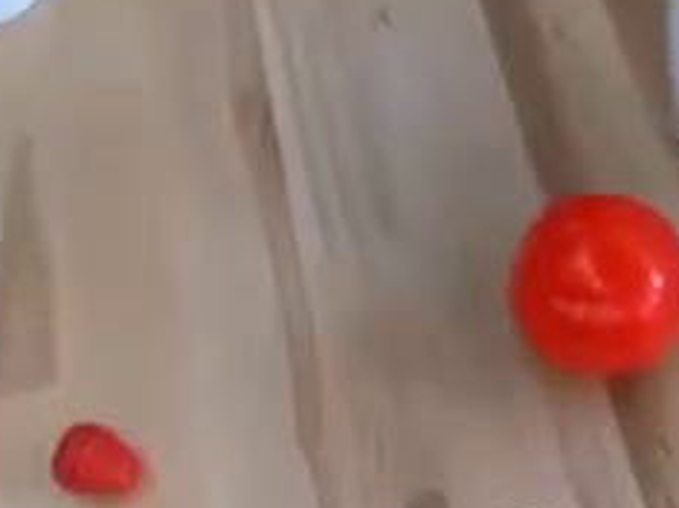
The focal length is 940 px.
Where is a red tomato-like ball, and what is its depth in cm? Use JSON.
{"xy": [602, 277], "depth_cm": 26.8}
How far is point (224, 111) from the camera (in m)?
0.372
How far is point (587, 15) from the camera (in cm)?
35.7
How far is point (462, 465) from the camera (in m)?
0.295
